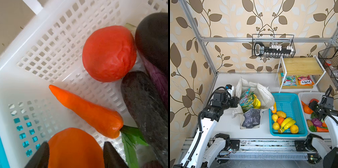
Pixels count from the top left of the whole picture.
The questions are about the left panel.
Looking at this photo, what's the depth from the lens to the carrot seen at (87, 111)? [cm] 17.4
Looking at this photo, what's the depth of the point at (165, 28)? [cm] 11.0
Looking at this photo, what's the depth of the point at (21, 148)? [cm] 12.7
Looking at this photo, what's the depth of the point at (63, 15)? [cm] 13.8
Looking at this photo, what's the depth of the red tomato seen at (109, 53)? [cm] 13.9
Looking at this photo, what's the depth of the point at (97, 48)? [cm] 14.2
